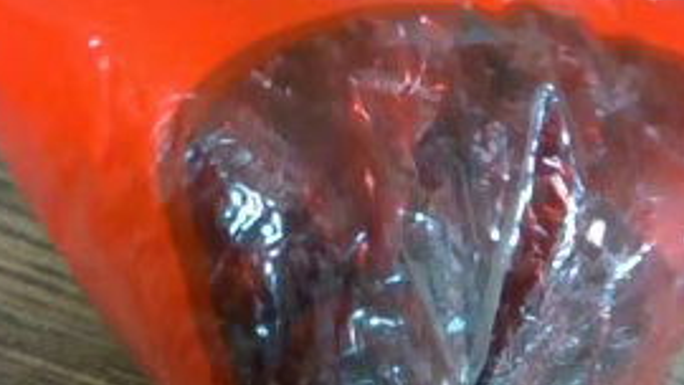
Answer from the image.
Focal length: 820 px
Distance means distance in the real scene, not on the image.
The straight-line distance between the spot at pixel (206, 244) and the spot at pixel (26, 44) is 33 millimetres.
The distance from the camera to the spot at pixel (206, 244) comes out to 101 millimetres.
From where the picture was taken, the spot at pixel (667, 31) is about 147 millimetres away.
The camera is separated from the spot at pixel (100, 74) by 103 millimetres.
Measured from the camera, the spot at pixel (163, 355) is 107 millimetres away.
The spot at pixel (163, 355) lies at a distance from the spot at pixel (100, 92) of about 34 millimetres.
